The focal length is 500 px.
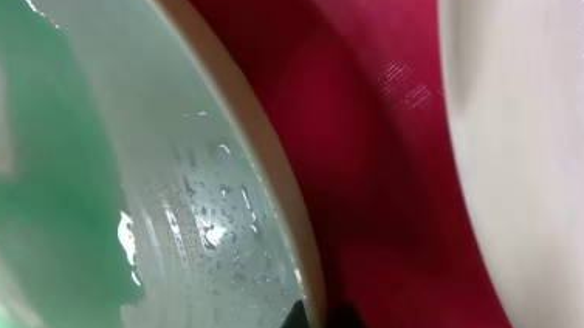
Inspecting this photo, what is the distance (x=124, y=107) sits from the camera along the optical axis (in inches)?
4.12

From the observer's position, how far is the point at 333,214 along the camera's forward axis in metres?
0.095

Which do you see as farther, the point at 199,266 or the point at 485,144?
the point at 199,266

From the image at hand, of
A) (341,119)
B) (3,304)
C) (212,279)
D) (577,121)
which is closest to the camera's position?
(577,121)

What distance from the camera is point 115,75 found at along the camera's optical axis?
0.102 metres

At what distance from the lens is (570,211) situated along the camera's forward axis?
67mm

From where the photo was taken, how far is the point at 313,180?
0.094m

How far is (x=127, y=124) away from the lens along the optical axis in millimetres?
106

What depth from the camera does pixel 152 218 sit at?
11.3cm

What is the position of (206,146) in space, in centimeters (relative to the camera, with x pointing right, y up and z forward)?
(-1.6, 0.4, 10.0)

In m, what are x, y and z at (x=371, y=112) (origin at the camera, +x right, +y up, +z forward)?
(0.014, 0.009, 0.084)

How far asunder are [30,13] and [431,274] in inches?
3.80

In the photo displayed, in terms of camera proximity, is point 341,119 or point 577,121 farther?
point 341,119

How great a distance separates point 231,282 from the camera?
107 mm

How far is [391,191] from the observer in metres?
0.088

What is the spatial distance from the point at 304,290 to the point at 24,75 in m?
0.079

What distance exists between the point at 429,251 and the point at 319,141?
1.09 inches

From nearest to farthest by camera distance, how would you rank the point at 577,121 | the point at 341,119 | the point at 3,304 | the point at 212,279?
the point at 577,121, the point at 341,119, the point at 212,279, the point at 3,304

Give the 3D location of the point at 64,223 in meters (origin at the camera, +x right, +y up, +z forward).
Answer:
(-0.056, -0.014, 0.128)

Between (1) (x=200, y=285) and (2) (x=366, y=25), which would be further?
(1) (x=200, y=285)

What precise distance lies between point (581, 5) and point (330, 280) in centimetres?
6.6

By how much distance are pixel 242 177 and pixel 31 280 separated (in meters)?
0.080

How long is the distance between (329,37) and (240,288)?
0.181 feet
